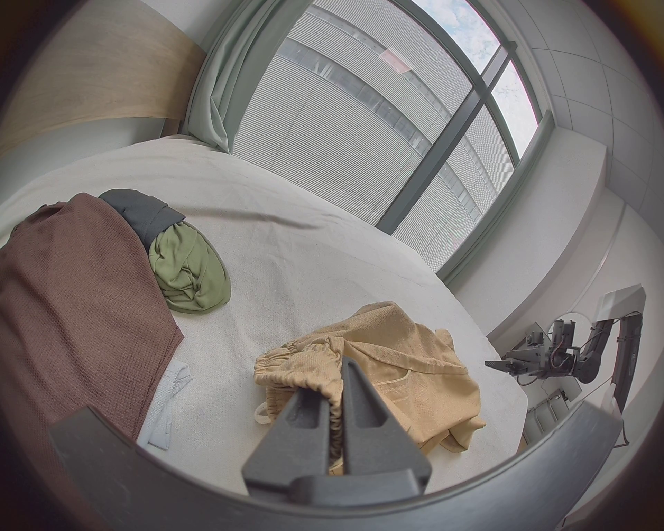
1. Checking: how far is point (475, 227) from my camera right now?
1.583 m.
2. how far is point (290, 257) from point (229, 194) in real life
0.273 m.
3. Estimate the distance that separates point (475, 227) and point (260, 110).
2.160 m.
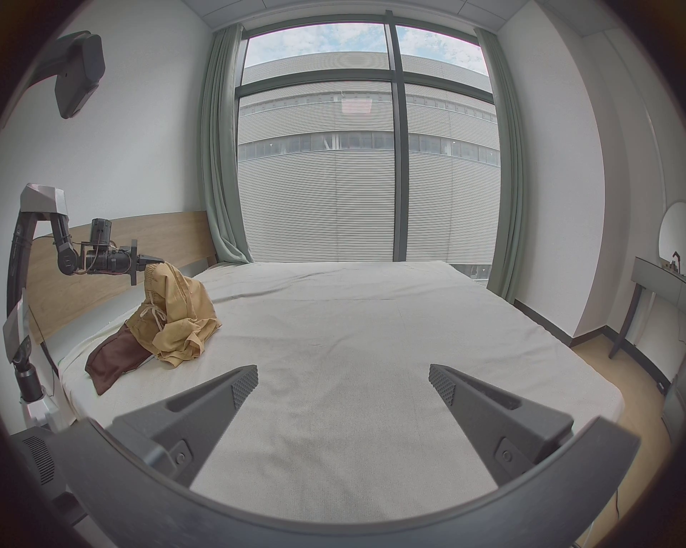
4. Checking: how far is point (337, 170) from my camera right now?
1.375 m.
5. how far is point (317, 165) from point (286, 135) in real life
0.387 m.
6. Estimate the distance that separates point (223, 140) and point (354, 326).
1.668 m.
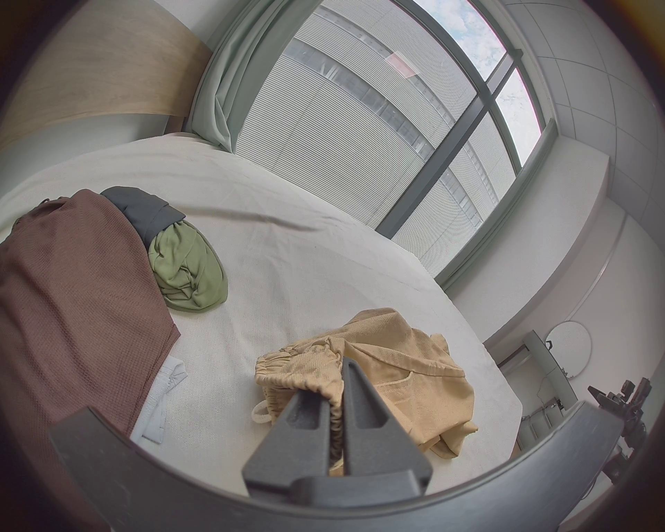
7. Checking: how far is point (365, 140) from my camera right now?
1.040 m.
8. how far is point (365, 140) from point (373, 199) in real life
0.444 m.
9. Estimate the distance that separates point (331, 245) and point (201, 353).
0.478 m.
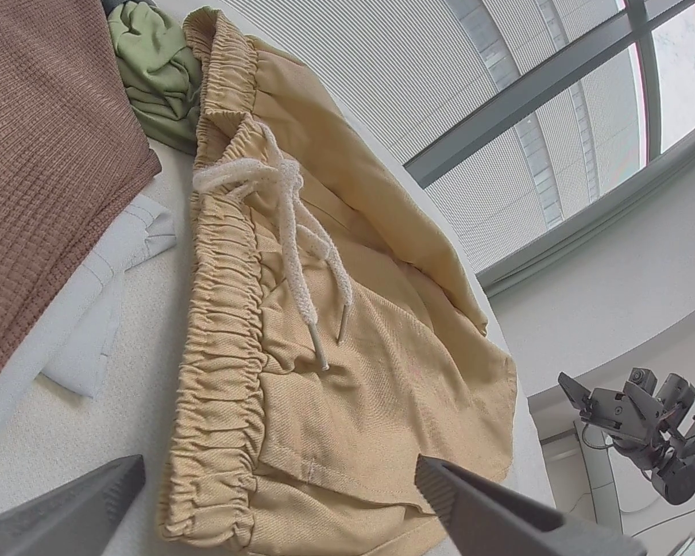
10. Checking: how far is point (464, 492) from my camera right now?
0.067 m.
11. how far is point (342, 243) from point (251, 343) in real life
0.132 m.
12. Estimate the distance that separates point (468, 223) and point (514, 151).
0.484 m.
